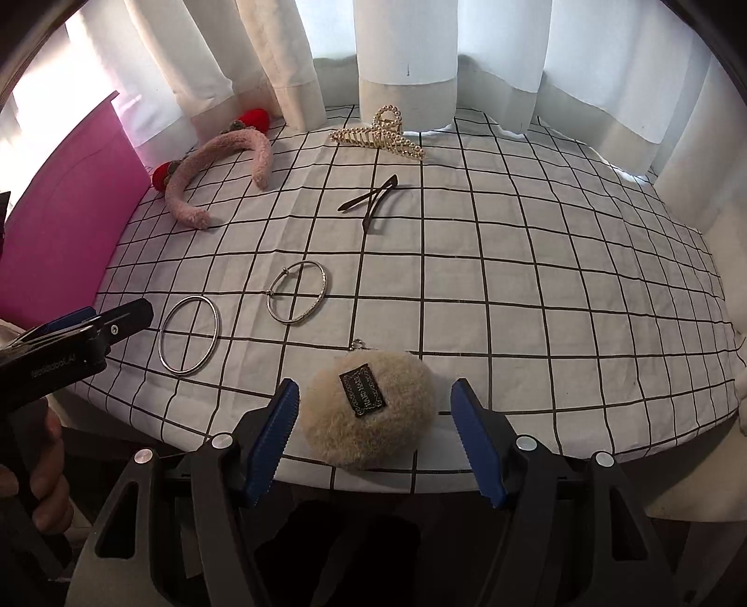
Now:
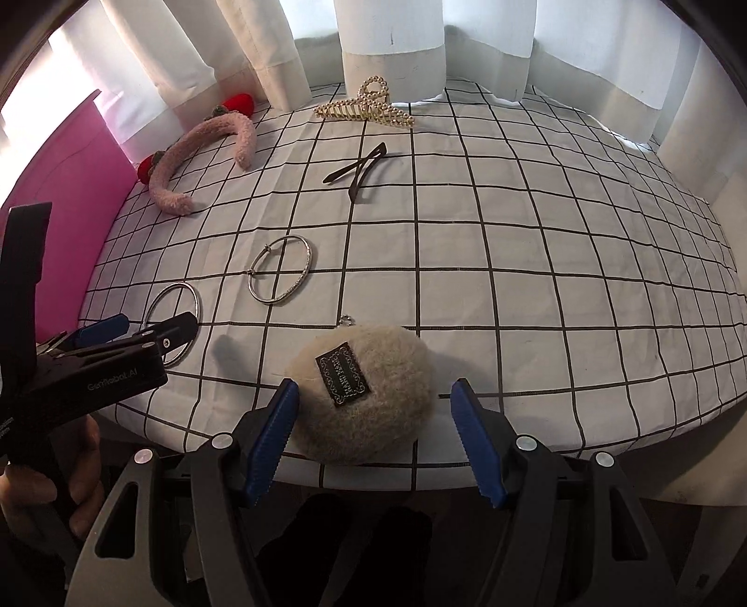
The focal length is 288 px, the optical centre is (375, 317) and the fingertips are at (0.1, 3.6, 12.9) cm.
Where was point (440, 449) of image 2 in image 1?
[436, 458]
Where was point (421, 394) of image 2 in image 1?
[427, 410]
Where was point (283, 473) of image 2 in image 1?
[292, 476]
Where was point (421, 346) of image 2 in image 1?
[426, 370]
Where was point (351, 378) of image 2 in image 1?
[370, 394]
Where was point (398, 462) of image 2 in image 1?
[400, 467]
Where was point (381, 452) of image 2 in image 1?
[390, 457]
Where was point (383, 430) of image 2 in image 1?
[395, 438]
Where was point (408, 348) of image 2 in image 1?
[417, 371]
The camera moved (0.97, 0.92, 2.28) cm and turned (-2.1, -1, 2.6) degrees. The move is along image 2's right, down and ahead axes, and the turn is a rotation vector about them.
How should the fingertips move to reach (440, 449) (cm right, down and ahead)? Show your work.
Same point in image 1: (436, 458)
Lens distortion: too large to triangulate
Depth by eye ~ 13.2 cm
Right of the camera ~ 3.3 cm
Down from the camera ~ 6.6 cm
Offset = (right, down, depth) - fingertips = (3.3, 6.6, 13.2) - (0.1, 3.6, 12.9) = (3.2, 3.0, 0.3) cm
Between the fingers? no
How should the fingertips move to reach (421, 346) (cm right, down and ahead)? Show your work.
Same point in image 1: (426, 370)
Lens distortion: too large to triangulate
Depth by eye ~ 12.7 cm
Right of the camera = (x - centre x) * depth / focal length = (421 - 375) * 12.7 / 288 = 2.0 cm
Down from the camera = (y - centre y) * depth / focal length = (346 - 317) * 12.7 / 288 = 1.3 cm
Offset = (right, down, depth) - fingertips = (2.0, 1.3, 12.7) - (0.1, 3.6, 12.9) = (1.9, -2.3, -0.2) cm
Between the fingers? no
